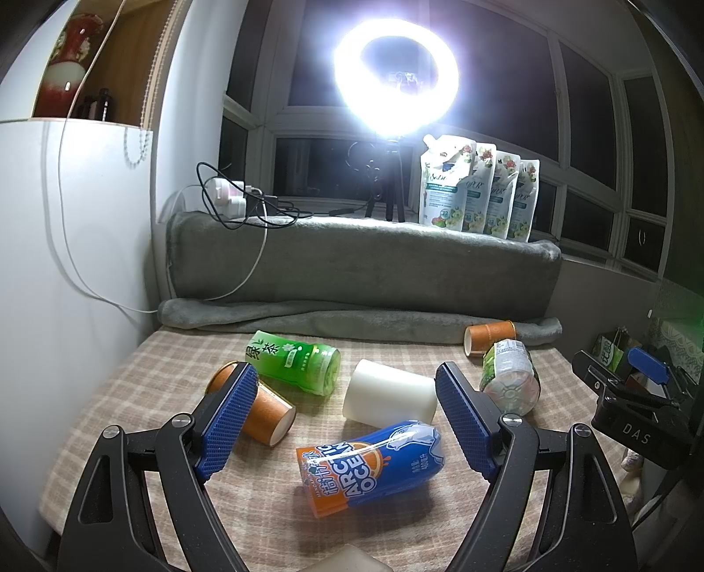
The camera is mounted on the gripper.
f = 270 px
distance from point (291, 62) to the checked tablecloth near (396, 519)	1.45 meters
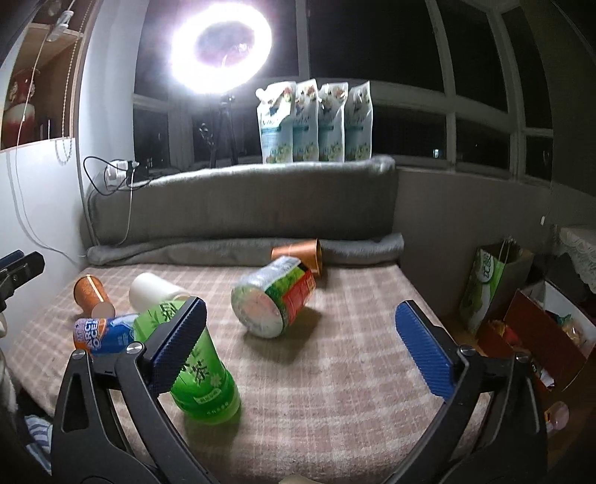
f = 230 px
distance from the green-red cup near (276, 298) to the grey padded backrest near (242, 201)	0.27 meters
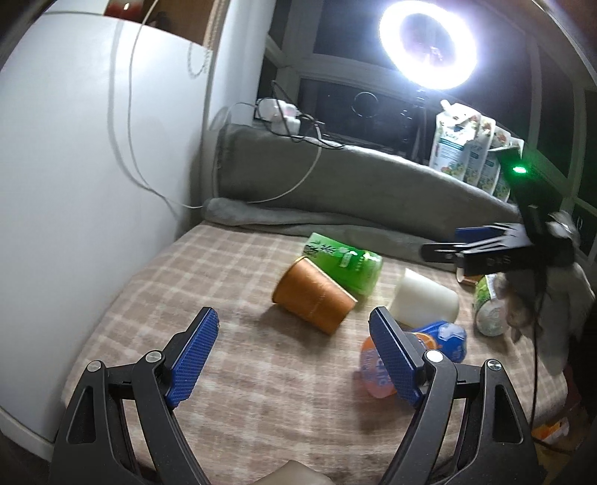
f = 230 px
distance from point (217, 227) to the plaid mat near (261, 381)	0.33 meters
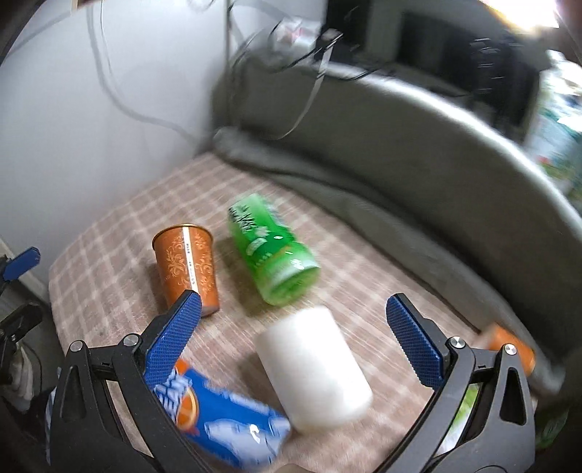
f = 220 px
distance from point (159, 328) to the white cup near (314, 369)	0.11 meters
